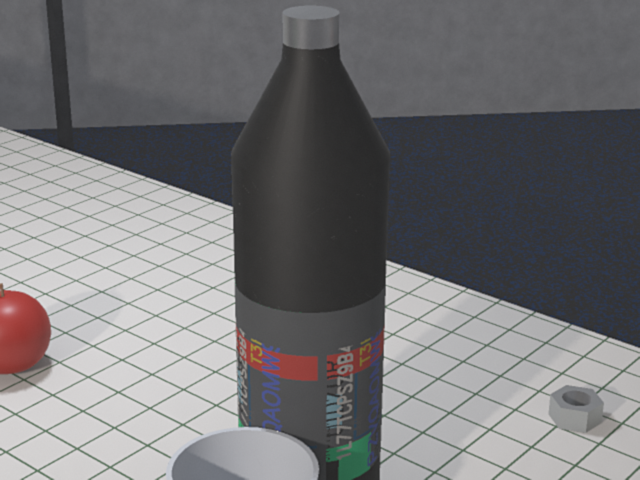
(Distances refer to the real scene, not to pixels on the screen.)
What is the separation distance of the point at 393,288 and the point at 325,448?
1.153 feet

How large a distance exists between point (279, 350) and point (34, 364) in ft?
0.971

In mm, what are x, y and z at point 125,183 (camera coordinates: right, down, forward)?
(-200, -58, 1263)

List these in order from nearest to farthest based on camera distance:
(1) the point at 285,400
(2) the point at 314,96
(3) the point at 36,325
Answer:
(2) the point at 314,96, (1) the point at 285,400, (3) the point at 36,325

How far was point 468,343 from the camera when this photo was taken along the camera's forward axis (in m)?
0.959

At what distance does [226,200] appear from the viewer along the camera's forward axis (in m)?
3.648

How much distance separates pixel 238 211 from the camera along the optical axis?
67.4cm

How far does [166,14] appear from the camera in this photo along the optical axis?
4118mm

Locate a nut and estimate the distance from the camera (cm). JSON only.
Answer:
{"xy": [576, 408], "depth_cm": 84.2}

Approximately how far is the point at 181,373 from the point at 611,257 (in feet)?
8.345

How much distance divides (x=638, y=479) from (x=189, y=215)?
1.788 ft

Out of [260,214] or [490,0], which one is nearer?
[260,214]

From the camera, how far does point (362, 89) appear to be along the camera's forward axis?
431.0cm

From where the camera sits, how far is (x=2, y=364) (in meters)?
0.887

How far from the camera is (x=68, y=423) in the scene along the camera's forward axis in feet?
2.795

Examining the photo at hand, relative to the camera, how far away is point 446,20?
4244 mm

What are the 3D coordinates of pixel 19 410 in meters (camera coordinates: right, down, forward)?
(-0.213, 0.121, 0.867)
